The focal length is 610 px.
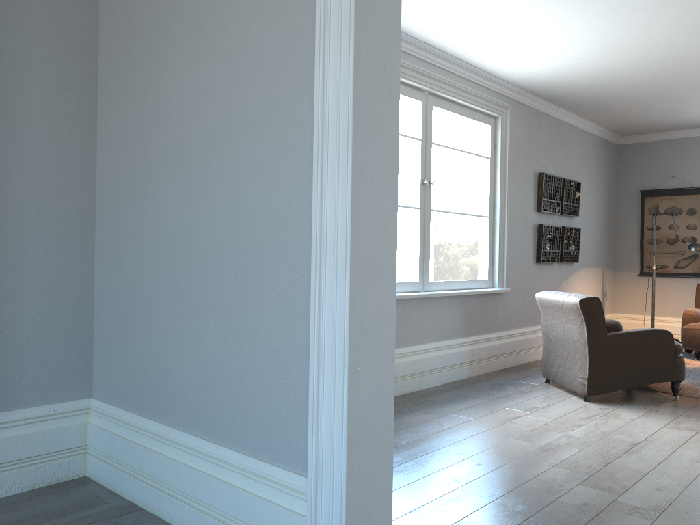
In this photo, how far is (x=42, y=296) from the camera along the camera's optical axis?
8.97 ft

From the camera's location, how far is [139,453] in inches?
99.3

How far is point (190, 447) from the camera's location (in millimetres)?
2302

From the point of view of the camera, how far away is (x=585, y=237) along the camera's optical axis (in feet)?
24.4

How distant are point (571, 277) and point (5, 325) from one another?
610 cm

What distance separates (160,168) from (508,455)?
2.30m

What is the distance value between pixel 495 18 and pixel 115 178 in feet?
9.43

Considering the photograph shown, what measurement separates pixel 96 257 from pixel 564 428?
9.59 feet

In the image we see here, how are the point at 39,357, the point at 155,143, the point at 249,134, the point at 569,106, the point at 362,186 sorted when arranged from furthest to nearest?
the point at 569,106 → the point at 39,357 → the point at 155,143 → the point at 249,134 → the point at 362,186

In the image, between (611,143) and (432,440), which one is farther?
(611,143)

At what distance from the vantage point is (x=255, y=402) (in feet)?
6.85

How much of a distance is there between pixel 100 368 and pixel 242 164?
1.36 m

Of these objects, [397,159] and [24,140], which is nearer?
[397,159]

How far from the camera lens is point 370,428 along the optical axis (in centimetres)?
186

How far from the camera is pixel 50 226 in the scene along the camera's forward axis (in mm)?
2755

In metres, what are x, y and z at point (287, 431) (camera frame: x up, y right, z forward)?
(-0.56, -0.20, 1.98)

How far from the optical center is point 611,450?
11.1 feet

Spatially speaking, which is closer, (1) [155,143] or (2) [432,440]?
(1) [155,143]

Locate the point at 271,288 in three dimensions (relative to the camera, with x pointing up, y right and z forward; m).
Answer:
(-0.10, -0.26, 2.04)

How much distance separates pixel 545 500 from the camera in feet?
8.70

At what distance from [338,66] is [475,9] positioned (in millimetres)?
2689

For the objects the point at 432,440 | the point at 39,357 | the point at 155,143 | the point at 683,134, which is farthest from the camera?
the point at 683,134

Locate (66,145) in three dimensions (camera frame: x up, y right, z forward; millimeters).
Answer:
(521, -1310, 2802)
